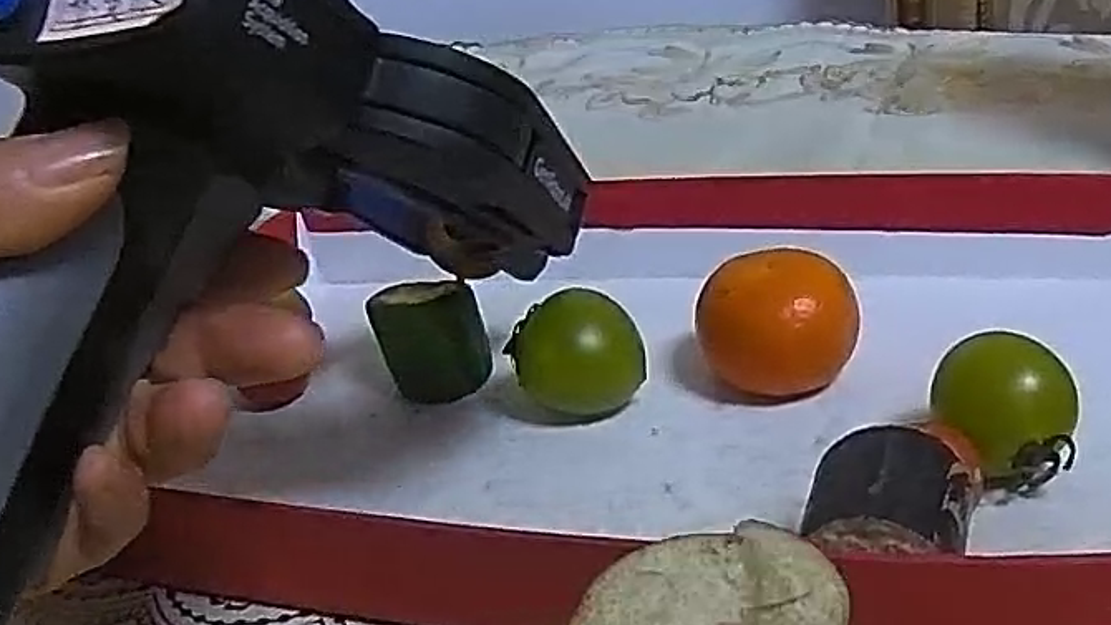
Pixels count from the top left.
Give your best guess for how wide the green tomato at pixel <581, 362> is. 3.6 centimeters.
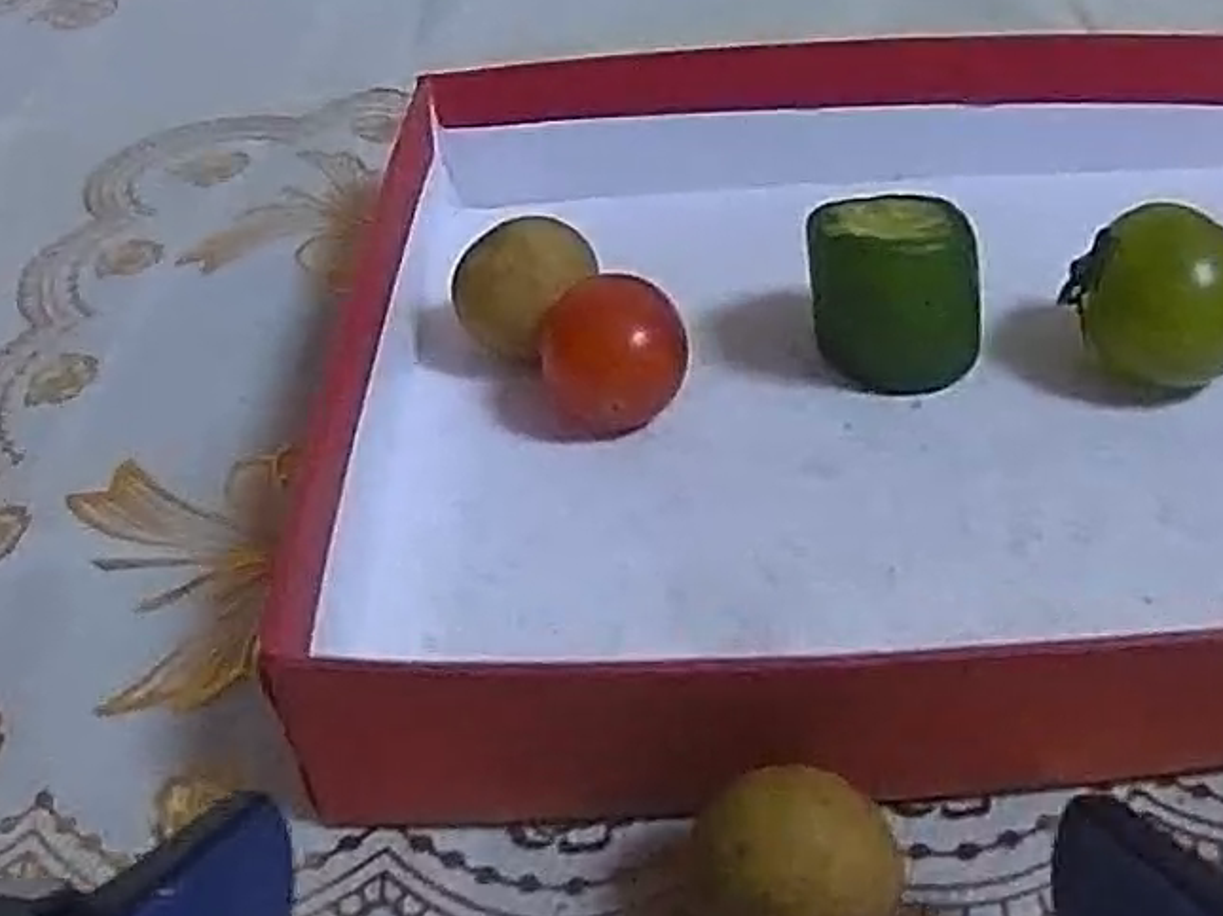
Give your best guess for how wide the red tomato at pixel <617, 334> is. 2.6 centimeters.
